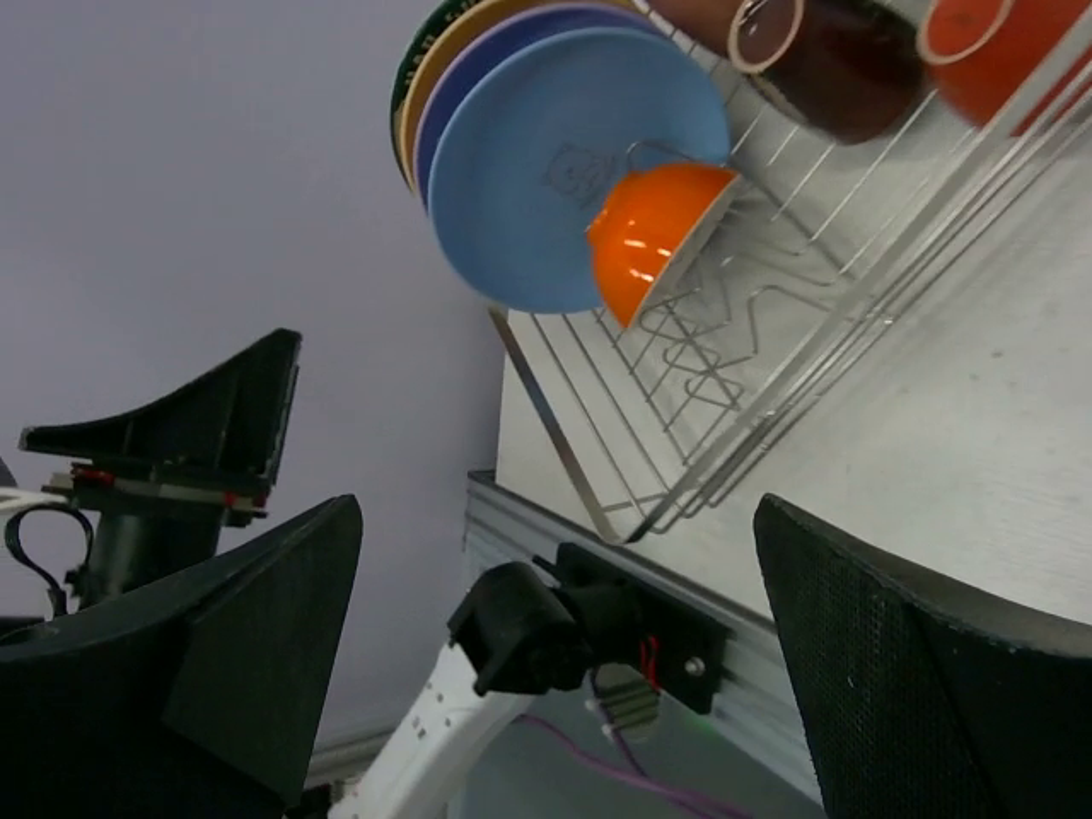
Prompt: Compared with the rack seen at 840,234, is the glossy orange bowl seen at 654,214 further right or left in the photo?
Response: left

Prompt: Looking at this image, is the rack seen at 840,234 placed to the right or the left of the blue plate seen at 529,161?
Response: right

